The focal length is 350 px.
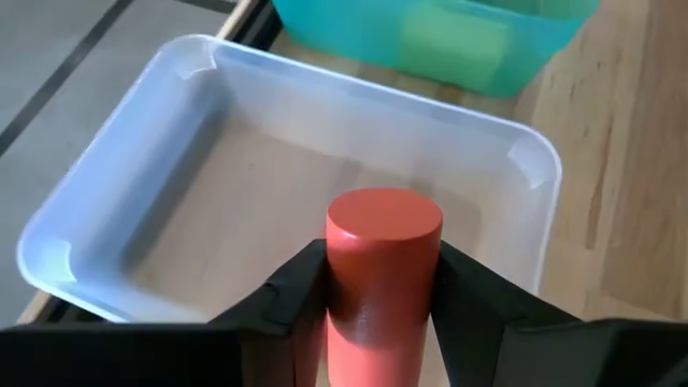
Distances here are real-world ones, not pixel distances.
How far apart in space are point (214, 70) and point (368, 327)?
15.6 cm

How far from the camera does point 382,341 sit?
3.51 inches

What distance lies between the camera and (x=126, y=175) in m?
0.166

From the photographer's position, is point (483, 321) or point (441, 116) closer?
point (483, 321)

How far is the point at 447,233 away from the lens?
18.9cm

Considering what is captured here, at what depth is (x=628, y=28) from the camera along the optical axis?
0.239 m

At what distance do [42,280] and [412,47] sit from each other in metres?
0.211

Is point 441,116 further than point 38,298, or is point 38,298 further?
point 38,298

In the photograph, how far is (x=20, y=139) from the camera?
1278mm

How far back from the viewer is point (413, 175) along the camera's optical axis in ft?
0.664

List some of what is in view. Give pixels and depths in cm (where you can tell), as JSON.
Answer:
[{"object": "red-orange cylinder", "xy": [383, 268], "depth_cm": 8.1}, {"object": "clear tray", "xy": [129, 171]}]

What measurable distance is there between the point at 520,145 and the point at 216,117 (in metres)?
0.166

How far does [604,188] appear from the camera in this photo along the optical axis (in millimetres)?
196

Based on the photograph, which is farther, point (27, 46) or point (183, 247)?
point (27, 46)

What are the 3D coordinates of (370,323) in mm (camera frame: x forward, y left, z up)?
(87, -6, -32)

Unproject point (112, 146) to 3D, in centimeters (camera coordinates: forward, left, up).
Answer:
(15.5, 10.5, 2.3)

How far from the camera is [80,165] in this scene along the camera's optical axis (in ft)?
0.477

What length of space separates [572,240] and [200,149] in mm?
217
